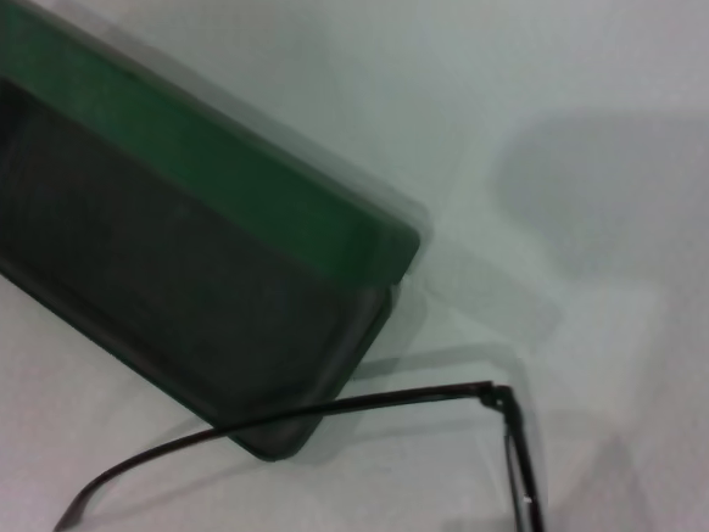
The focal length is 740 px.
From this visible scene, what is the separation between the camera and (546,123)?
25.9cm

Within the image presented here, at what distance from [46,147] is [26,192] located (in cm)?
1.8

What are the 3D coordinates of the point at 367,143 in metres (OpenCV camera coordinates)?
(0.005, -0.044, 0.265)

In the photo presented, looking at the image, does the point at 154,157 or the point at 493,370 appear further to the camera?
the point at 493,370

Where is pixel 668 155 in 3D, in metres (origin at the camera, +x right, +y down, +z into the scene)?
(0.107, -0.038, 0.251)

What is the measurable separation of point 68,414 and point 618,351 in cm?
18.5

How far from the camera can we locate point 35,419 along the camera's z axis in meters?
0.26

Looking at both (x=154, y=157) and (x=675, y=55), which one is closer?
(x=154, y=157)

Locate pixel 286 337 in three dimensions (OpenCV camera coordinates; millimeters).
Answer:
(-23, 24, 250)

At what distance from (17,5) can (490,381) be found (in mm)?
174

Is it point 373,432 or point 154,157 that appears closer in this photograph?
point 154,157

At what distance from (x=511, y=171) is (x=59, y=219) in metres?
0.16

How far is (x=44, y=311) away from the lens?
265 mm

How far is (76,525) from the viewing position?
247mm

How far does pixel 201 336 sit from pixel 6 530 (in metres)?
0.09

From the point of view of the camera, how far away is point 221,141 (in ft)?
0.58

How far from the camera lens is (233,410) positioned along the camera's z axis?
0.25 meters

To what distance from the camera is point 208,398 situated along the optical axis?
249 mm

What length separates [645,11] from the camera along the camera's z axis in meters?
0.26

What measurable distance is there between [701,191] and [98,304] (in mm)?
210

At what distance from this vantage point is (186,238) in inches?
10.34
